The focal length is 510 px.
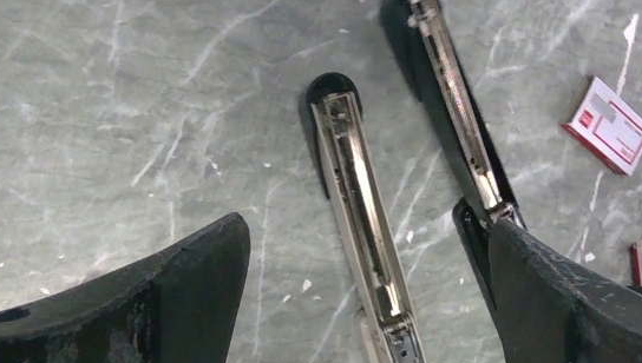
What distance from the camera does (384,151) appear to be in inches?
11.55

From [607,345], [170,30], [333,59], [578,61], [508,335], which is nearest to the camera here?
[607,345]

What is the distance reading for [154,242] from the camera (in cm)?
27.0

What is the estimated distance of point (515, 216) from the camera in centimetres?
29.6

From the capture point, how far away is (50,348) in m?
0.068

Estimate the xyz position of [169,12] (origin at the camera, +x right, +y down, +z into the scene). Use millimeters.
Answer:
(-73, -83, 255)

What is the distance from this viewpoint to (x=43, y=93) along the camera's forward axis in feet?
0.814

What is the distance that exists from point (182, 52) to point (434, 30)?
12.7 centimetres

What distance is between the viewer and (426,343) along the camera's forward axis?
0.319 metres

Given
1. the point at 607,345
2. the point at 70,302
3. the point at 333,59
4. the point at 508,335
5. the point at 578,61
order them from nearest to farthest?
the point at 607,345, the point at 70,302, the point at 508,335, the point at 333,59, the point at 578,61

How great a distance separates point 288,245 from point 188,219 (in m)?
0.054

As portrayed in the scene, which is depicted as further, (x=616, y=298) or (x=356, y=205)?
(x=356, y=205)

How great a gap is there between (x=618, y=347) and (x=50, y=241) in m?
0.256

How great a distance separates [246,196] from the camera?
27.7cm

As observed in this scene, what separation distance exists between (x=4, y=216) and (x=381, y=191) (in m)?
0.185

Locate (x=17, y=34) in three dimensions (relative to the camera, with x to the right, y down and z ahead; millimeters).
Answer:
(-134, -66, 242)

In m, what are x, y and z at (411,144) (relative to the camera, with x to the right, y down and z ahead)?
(0.054, -0.022, 0.297)

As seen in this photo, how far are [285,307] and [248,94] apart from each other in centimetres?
11.8

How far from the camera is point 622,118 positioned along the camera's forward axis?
0.321 meters

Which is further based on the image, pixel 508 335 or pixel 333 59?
pixel 333 59

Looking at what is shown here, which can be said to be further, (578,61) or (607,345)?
(578,61)

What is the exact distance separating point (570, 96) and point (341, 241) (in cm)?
18.1

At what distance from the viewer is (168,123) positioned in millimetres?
263
